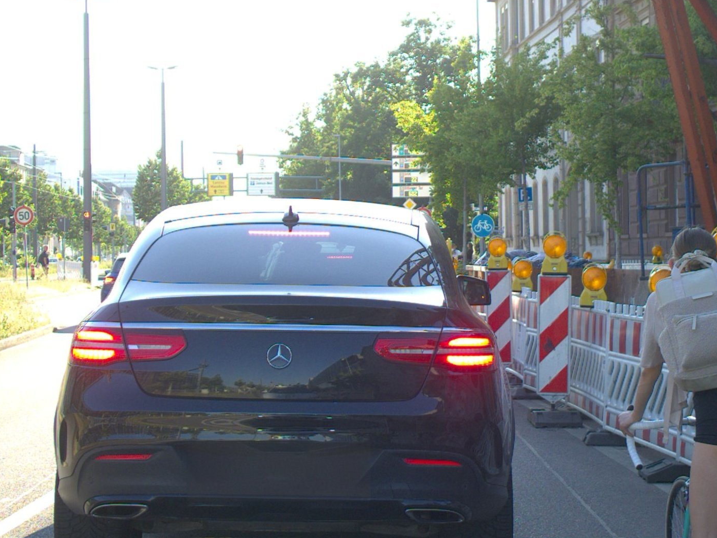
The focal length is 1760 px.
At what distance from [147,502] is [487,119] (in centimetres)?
3727

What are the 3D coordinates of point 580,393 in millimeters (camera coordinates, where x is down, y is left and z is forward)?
(1076, -1932, 15373)

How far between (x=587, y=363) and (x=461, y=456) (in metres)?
8.68

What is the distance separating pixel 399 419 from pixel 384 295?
1.78ft

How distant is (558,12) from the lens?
63.9m

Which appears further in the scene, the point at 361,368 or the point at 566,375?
the point at 566,375

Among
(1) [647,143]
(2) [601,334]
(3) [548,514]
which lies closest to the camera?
(3) [548,514]

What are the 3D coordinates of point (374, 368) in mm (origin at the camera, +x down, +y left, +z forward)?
(391, -63, 6973)

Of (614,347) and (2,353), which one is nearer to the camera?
(614,347)

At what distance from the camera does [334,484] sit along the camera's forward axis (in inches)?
277

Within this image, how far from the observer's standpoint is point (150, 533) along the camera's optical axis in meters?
7.92

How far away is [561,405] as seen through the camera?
17337 mm

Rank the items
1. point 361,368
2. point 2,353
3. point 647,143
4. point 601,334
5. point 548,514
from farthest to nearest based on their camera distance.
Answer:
point 647,143 → point 2,353 → point 601,334 → point 548,514 → point 361,368

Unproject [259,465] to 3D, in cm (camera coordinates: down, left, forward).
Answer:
(77, 39, 700)

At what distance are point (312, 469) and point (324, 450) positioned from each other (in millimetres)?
166

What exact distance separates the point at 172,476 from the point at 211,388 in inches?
15.0

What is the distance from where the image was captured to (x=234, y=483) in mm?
7032

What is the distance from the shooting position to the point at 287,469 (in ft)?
22.8

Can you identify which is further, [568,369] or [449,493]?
[568,369]

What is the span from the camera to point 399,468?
23.0 feet

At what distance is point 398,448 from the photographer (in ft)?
23.0

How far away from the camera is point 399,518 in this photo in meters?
6.98

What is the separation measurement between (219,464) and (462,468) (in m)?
0.96
